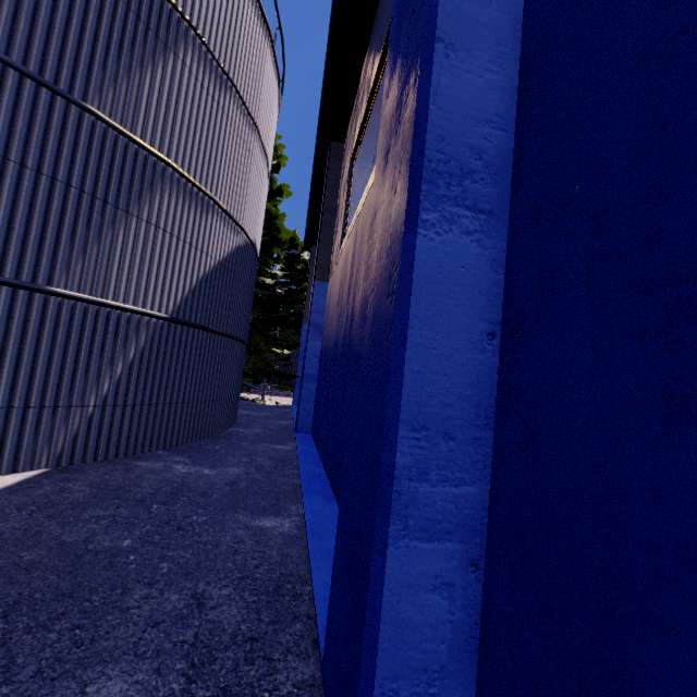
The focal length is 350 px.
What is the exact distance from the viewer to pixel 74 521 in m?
3.95

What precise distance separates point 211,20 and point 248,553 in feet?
35.3

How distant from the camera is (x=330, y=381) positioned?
25.7 ft

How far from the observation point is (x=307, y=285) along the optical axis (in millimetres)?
21688

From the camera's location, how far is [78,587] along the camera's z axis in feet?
9.34

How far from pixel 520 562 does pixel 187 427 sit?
27.3 feet

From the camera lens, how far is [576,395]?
1161 mm

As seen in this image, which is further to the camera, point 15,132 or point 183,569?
point 15,132

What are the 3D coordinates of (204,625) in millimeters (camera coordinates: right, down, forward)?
(-1068, 2052, 2580)

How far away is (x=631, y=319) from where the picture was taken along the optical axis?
3.30 ft

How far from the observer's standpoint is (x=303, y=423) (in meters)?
11.2

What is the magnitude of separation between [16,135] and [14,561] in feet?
18.7

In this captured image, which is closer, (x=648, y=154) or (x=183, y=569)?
(x=648, y=154)

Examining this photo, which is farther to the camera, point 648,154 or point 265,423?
point 265,423

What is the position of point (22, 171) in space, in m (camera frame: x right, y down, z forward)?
(-4.83, -2.62, 5.16)

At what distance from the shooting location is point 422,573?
58.6 inches

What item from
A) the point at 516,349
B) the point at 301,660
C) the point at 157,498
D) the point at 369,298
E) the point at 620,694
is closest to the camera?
the point at 620,694

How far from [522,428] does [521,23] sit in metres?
2.02

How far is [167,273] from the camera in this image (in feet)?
23.9

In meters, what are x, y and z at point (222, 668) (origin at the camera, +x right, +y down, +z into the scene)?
(-0.81, 2.05, 2.23)

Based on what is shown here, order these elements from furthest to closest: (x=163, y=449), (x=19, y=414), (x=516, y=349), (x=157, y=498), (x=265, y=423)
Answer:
(x=265, y=423) → (x=163, y=449) → (x=19, y=414) → (x=157, y=498) → (x=516, y=349)

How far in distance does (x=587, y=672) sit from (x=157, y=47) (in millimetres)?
9925

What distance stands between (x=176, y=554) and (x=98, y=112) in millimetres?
6991
